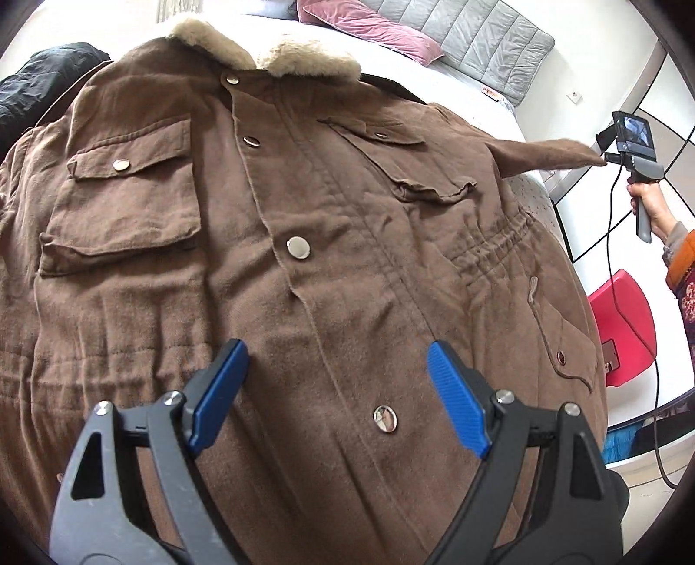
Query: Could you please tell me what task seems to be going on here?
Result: Someone seems to be using hand-held grippers to spread out or fold a garment.
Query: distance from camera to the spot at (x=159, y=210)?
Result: about 14.9 centimetres
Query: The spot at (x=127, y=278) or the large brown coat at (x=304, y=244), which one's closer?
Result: the spot at (x=127, y=278)
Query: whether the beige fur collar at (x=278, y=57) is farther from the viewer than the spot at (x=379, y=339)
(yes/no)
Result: yes
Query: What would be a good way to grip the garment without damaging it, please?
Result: Pinch the fabric gently, avoiding the buttons.
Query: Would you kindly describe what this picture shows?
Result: A brown coat with a fluffy cream collar is laid out in front of a gripper with blue pads, while a hand at the right holds another device near its sleeve, with a pink pillow and a red seat in the background.
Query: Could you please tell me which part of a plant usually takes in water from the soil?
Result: The roots.
